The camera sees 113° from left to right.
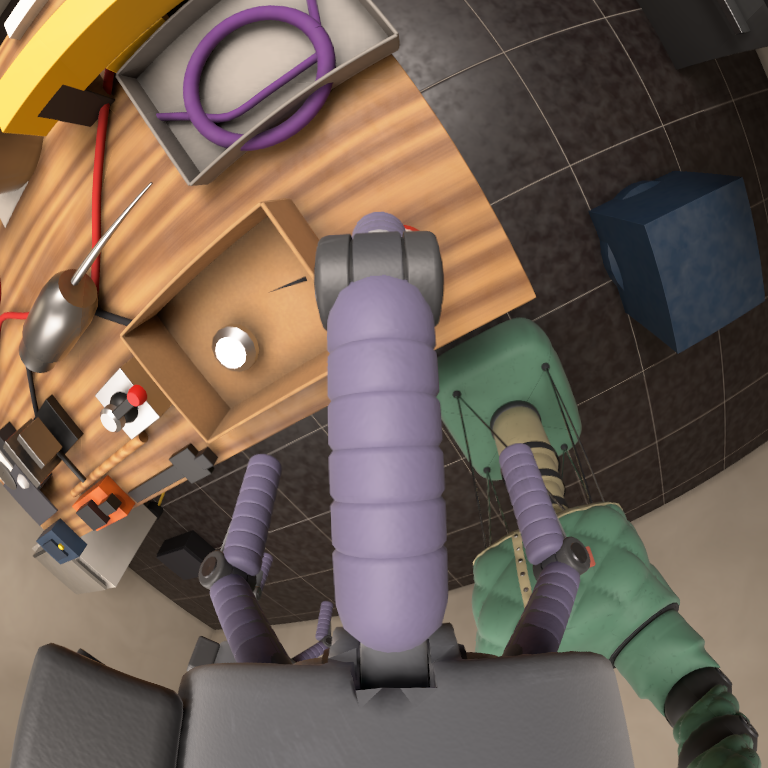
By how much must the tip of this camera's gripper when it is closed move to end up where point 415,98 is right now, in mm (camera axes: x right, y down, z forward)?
(37, -349, 245)

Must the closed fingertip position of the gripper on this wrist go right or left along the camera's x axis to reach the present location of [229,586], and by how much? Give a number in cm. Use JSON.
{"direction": "left", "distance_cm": 4.8}

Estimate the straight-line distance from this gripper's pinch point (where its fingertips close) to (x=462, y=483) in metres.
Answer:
1.613

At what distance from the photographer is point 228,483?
177.6cm

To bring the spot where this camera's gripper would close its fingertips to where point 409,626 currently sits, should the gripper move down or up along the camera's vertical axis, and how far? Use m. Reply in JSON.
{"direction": "down", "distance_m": 0.020}

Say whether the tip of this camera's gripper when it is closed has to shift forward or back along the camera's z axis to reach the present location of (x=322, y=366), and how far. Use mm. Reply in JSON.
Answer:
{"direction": "forward", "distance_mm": 345}

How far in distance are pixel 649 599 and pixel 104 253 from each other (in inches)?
41.03

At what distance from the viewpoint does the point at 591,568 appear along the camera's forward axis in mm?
535

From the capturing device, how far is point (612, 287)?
1.175 m

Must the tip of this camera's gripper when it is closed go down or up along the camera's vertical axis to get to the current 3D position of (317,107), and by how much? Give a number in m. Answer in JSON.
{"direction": "up", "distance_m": 0.322}

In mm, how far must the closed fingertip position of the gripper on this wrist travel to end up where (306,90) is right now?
395

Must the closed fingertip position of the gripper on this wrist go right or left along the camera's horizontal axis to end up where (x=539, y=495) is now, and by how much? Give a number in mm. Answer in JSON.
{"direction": "right", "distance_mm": 53}

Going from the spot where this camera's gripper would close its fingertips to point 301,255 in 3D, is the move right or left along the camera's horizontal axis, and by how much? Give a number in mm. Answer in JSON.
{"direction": "left", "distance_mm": 88}

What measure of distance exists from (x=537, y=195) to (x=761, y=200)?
3.430 ft

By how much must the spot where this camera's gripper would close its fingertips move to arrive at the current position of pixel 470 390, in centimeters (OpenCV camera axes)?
(26.9, 1.4, 106.2)

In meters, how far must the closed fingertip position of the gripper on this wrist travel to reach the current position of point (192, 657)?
0.319

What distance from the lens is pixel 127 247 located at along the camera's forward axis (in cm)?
48.8

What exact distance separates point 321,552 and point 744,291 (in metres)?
2.210

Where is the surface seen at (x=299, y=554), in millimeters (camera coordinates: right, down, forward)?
(-476, 961, 2012)

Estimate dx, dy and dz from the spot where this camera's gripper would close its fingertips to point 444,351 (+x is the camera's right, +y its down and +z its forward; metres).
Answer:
(0.212, -0.121, 1.219)
